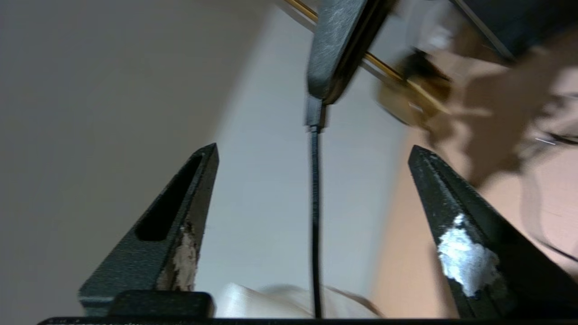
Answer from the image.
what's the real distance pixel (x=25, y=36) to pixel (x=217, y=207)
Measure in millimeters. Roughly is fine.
approx 336 mm
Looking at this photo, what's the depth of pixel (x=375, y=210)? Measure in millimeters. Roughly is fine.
Pixel (x=375, y=210) sits about 573 mm away.
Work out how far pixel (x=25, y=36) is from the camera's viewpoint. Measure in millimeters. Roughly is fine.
It's 379 mm away.
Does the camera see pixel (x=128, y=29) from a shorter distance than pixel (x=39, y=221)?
No
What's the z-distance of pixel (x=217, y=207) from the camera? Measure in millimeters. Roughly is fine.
446 mm from the camera.
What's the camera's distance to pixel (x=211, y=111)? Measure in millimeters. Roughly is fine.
Its depth is about 469 mm.
